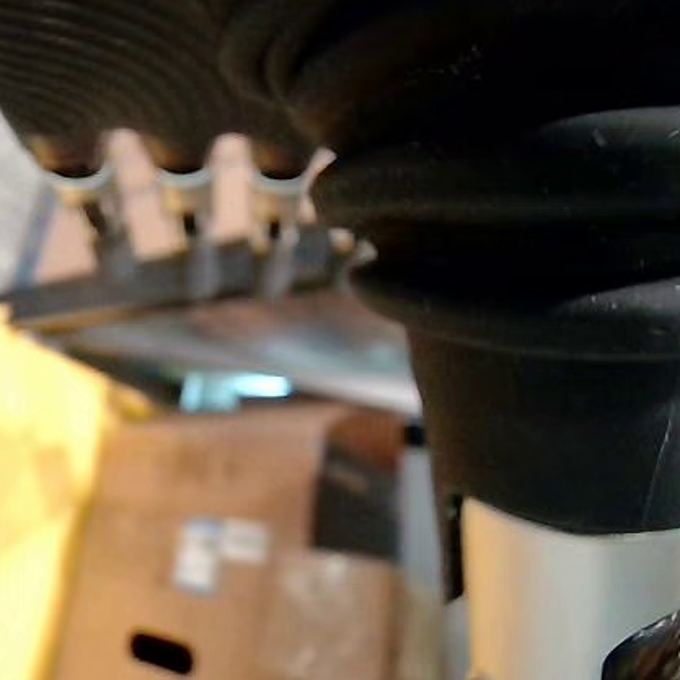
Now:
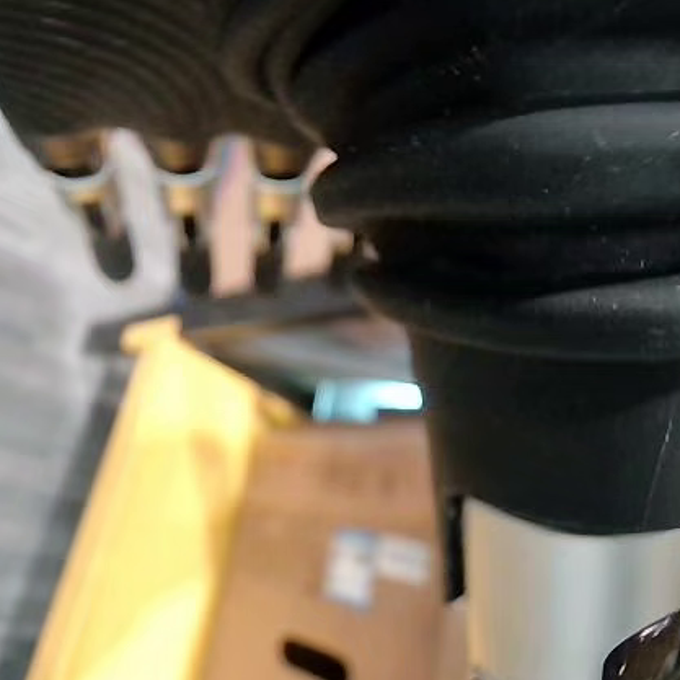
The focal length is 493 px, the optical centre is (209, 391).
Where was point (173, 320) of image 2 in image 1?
[4, 307]
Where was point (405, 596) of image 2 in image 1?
[245, 577]
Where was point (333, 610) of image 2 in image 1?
[179, 599]
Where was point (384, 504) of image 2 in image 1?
[225, 489]
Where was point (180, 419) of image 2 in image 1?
[16, 415]
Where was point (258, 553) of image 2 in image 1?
[108, 549]
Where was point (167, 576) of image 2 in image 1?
[4, 584]
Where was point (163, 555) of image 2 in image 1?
[0, 562]
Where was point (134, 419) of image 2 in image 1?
out of view
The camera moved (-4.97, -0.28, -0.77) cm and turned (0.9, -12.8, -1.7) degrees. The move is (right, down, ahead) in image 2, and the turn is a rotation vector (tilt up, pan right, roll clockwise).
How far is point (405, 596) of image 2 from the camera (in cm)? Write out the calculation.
Match in image 1: (245, 577)
Lens distortion: small
With the camera's turn undone = (245, 577) rotated by (-0.9, 12.8, 1.7) degrees = (354, 597)
Disparity in x = 354 − 405 = -51 px
Pixels from centre = 354 − 209 = 145 px
Depth = (focal length × move right − pixels from centre × move ahead) / disparity = (493 × (-4.97) − 145 × (-0.77)) / (-51) = (-2450.21 − (-111.65)) / (-51) = -2338.56 / (-51) = 45.9 cm
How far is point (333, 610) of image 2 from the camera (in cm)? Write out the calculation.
Match in image 1: (179, 599)
Lens distortion: small
With the camera's turn undone = (179, 599) rotated by (-0.9, 12.8, 1.7) degrees = (284, 611)
Disparity in x = 284 − 333 = -49 px
Pixels from centre = 284 − 209 = 75 px
Depth = (focal length × move right − pixels from centre × move ahead) / disparity = (493 × (-4.97) − 75 × (-0.77)) / (-49) = (-2450.21 − (-57.75)) / (-49) = -2392.46 / (-49) = 48.8 cm
